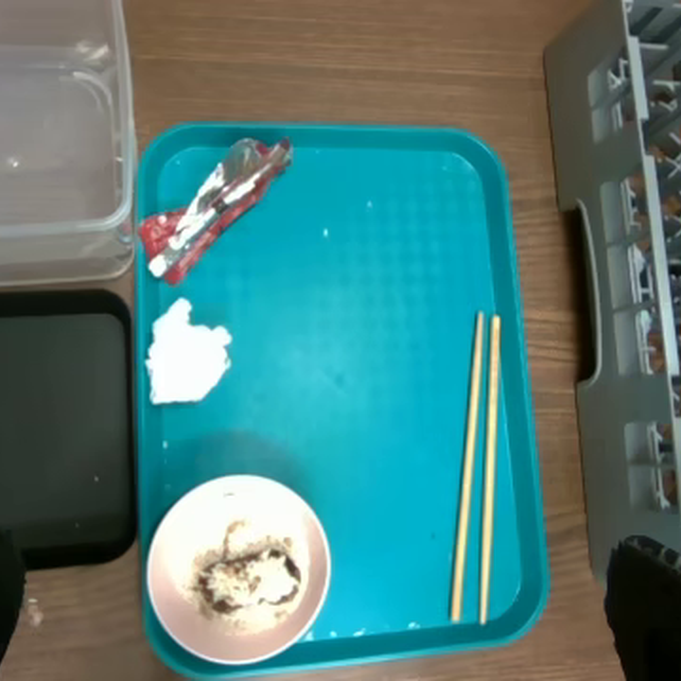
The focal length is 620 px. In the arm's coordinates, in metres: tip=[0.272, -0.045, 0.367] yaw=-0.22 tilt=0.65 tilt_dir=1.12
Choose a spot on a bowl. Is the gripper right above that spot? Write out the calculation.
Bowl: at (229, 502)
Going straight down, the gripper lands at: (229, 476)
Gap right in the picture ≈ 0.002 m
Gap up in the picture ≈ -0.018 m
Picture right, in the arm's axes = (cos(yaw), sin(yaw)) = (cos(-0.22), sin(-0.22)) = (0.976, -0.218)
Picture up, in the arm's axes = (-sin(yaw), cos(yaw)) = (0.218, 0.976)
Move = gap right · picture right + gap up · picture up = 0.002 · (0.976, -0.218) + (-0.018) · (0.218, 0.976) = (-0.002, -0.018) m
Target = tip + move = (0.272, -0.045) + (-0.002, -0.018) = (0.270, -0.063) m
Length of the move = √((-0.002)² + (-0.018)²) = 0.018 m
Lined up (within 0.02 m)? 0.018 < 0.02, so yes
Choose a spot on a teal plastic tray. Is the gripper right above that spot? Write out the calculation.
Teal plastic tray: at (347, 280)
Going straight down, the gripper lands at: (229, 476)
Gap right in the picture ≈ 0.091 m
Gap up in the picture ≈ 0.153 m
Picture right, in the arm's axes = (cos(yaw), sin(yaw)) = (cos(-0.22), sin(-0.22)) = (0.976, -0.218)
Picture up, in the arm's axes = (-sin(yaw), cos(yaw)) = (0.218, 0.976)
Move = gap right · picture right + gap up · picture up = 0.091 · (0.976, -0.218) + 0.153 · (0.218, 0.976) = (0.122, 0.129) m
Target = tip + move = (0.272, -0.045) + (0.122, 0.129) = (0.394, 0.084) m
Length of the move = √(0.122² + 0.129²) = 0.178 m
Lined up (within 0.02 m)? 0.178 ≥ 0.02, so no
